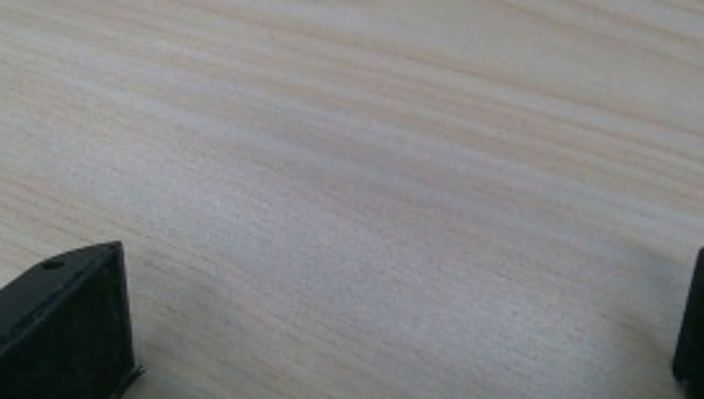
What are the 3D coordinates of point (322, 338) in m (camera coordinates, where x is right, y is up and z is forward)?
(-0.005, -0.025, 0.101)

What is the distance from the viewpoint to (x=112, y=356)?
75 millimetres

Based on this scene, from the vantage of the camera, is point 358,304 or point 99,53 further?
point 99,53

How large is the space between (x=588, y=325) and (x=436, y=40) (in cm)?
7.2

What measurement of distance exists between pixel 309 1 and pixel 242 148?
0.146 ft

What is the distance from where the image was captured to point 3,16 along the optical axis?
0.14 metres

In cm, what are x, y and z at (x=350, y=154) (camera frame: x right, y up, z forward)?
(0.0, 0.9, 11.9)

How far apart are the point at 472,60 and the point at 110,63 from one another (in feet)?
0.27

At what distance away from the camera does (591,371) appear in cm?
9.9

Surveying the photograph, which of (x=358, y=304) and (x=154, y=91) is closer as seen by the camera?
(x=358, y=304)

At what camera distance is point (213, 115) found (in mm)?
123

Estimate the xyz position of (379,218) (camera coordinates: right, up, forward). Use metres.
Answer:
(0.005, -0.004, 0.112)

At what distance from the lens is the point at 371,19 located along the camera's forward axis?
13.6 cm

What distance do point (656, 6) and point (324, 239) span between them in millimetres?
101

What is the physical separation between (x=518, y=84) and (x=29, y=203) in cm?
10.7

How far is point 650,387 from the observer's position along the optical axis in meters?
0.10

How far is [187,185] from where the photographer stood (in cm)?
11.5

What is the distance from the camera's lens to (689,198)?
11.4 centimetres

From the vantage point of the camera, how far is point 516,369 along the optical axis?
9.8 cm

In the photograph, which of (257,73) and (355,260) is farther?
(257,73)
